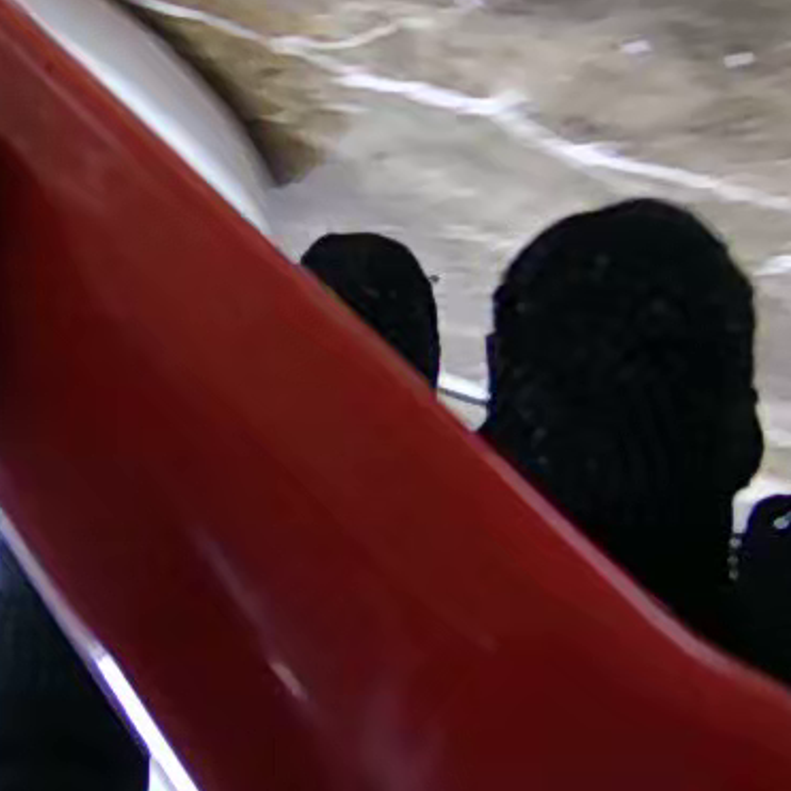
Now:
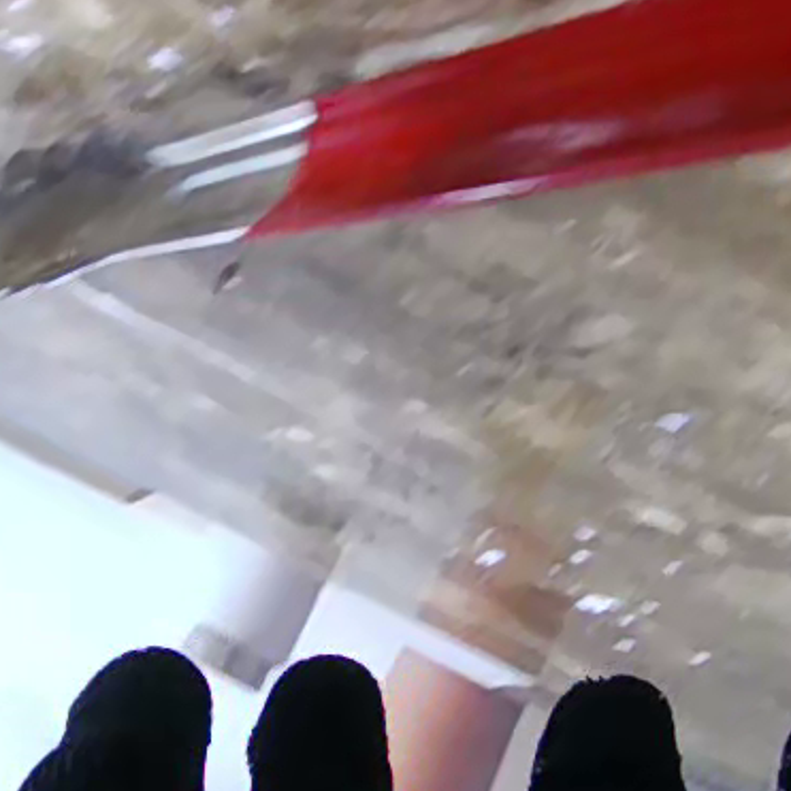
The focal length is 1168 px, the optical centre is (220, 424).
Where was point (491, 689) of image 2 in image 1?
out of view
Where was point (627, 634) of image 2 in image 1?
out of view
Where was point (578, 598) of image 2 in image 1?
out of view
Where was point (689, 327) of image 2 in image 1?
out of view
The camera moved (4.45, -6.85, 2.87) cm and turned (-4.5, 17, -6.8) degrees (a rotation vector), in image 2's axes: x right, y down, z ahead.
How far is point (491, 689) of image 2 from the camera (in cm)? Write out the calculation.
Same point in image 1: out of view, so can't triangulate
Estimated depth ≈ 60.8 cm
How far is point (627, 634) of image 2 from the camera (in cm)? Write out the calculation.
Same point in image 1: out of view, so can't triangulate
Estimated depth ≈ 37.2 cm
